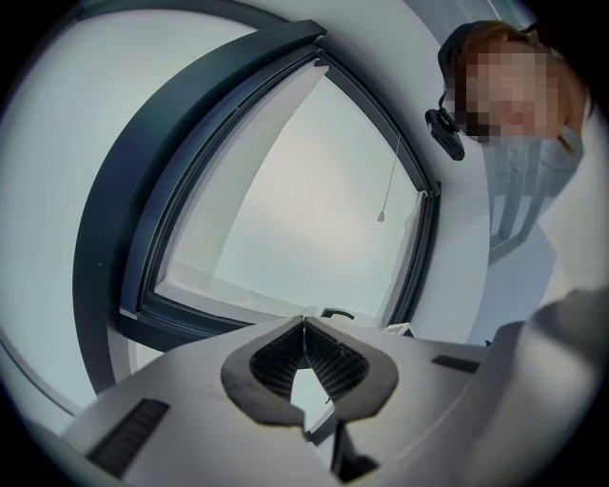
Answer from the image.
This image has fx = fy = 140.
### What distance is there between the spot at pixel (358, 162) and the spot at pixel (241, 190), in cm? Format: JSON
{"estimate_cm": 35.7}

### What distance separates the spot at pixel (405, 177) from the spot at pixel (224, 229), in cm? Format: JSON
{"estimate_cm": 74.8}

### How far back from the lens is the spot at pixel (241, 190), in cm? Format: JSON
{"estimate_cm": 26.0}

